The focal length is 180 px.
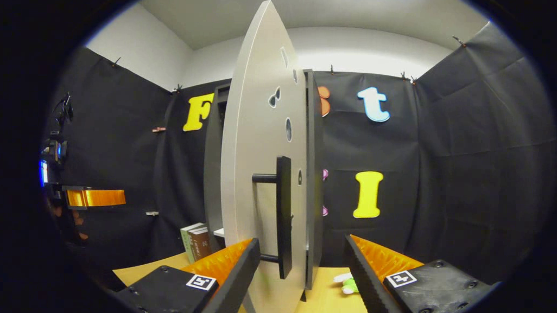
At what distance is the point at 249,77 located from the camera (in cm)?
16.1

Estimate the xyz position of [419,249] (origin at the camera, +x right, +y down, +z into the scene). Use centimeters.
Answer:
(80.5, 62.8, 61.6)

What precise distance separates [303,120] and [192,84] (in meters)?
1.352

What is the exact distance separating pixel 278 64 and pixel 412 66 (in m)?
1.298

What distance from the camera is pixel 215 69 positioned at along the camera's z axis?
126.9 cm

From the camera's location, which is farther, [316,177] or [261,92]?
[316,177]

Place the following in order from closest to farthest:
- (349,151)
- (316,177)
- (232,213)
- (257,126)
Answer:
1. (232,213)
2. (257,126)
3. (316,177)
4. (349,151)

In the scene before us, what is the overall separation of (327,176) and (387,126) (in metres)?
0.477

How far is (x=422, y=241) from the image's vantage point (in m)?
0.619

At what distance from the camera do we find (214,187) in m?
0.542

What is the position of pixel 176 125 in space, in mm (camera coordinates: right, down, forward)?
(-722, -245, 1049)

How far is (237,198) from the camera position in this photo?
13.7 cm

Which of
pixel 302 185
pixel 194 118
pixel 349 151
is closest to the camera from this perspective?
pixel 302 185

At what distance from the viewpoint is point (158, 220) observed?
967 mm

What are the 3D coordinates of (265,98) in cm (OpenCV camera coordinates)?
(-1.7, -7.9, 20.1)

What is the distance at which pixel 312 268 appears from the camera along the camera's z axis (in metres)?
0.393

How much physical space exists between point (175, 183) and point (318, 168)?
3.108ft

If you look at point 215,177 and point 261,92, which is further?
point 215,177

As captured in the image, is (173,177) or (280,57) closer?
(280,57)

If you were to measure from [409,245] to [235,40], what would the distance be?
7.781 feet

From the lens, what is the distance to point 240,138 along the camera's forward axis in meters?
0.148

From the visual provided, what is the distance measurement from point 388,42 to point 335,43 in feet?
1.641

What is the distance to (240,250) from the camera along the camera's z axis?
0.119 metres
